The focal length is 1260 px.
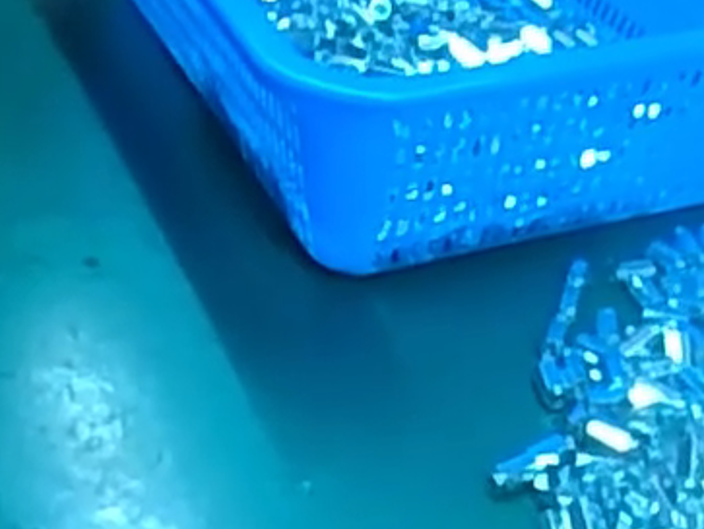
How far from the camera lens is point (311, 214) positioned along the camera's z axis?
59.0cm

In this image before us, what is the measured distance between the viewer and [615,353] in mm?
576

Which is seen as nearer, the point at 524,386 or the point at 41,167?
the point at 524,386

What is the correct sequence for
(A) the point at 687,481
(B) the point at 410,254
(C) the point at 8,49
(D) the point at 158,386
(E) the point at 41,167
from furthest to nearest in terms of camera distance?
(C) the point at 8,49
(E) the point at 41,167
(B) the point at 410,254
(D) the point at 158,386
(A) the point at 687,481

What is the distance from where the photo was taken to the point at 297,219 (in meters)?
0.617

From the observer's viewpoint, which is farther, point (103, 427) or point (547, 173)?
point (547, 173)

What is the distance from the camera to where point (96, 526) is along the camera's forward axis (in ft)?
1.595

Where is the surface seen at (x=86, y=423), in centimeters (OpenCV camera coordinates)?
(-10.9, 6.5, 52.1)

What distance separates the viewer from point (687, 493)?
1.605ft

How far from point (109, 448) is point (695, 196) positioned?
348 millimetres

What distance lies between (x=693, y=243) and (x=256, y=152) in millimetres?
232

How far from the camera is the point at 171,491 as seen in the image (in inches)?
19.88

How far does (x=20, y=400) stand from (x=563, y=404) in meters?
0.231

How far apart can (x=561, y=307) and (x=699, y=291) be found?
2.89 inches

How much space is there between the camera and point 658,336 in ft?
1.906

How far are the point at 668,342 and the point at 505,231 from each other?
0.101m

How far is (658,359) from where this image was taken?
0.568 meters

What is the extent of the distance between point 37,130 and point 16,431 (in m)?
0.255

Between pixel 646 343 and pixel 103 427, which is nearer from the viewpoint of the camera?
pixel 103 427

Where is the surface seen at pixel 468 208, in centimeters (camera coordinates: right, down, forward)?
(5.6, -2.7, 61.3)

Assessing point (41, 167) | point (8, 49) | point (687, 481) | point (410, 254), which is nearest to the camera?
point (687, 481)

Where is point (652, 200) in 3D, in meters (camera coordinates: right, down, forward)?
(0.159, -0.034, 0.671)

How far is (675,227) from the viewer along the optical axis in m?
0.673
